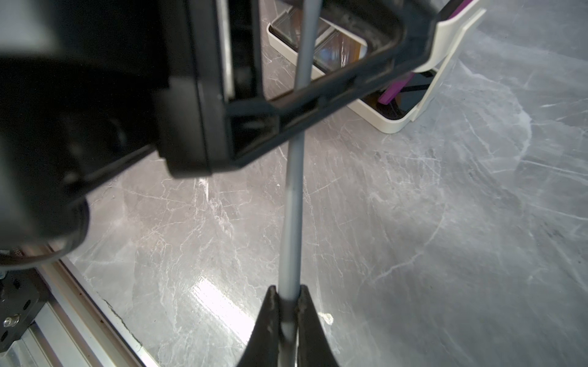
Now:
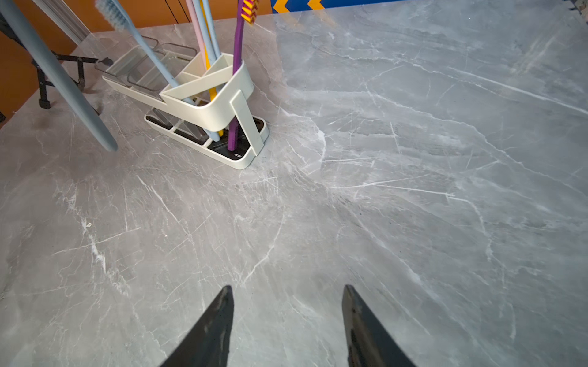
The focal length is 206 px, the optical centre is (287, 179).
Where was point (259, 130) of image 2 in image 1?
[428, 86]
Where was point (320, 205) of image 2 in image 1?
[506, 224]
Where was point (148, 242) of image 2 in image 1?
[257, 184]
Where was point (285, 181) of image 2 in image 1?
[453, 171]
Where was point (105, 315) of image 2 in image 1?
[206, 247]
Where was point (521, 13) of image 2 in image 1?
out of view
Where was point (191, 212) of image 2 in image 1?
[313, 167]
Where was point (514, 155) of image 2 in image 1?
out of view
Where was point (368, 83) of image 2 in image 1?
out of view
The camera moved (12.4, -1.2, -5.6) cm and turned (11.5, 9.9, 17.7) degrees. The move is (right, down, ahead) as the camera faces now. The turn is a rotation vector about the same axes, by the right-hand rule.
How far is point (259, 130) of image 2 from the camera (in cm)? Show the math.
In image 1: (428, 86)
Lens distortion: small, but non-square pixels can throw off triangulation
Depth ≈ 30.9 cm
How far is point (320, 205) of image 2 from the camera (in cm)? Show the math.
In image 1: (506, 224)
Lens distortion: small
Corrected for the turn = (506, 224) rotated by (-11.5, -9.9, -17.7) degrees = (455, 201)
Shift in x = 455 − 320 = 135 px
Pixels from centre = 455 − 287 = 168 px
Depth = (focal length × move right − pixels from centre × move ahead) / shift = (206 × 12.4 − 168 × (-5.6)) / 135 = (2554.4 − (-940.8)) / 135 = 3495.2 / 135 = 25.9 cm
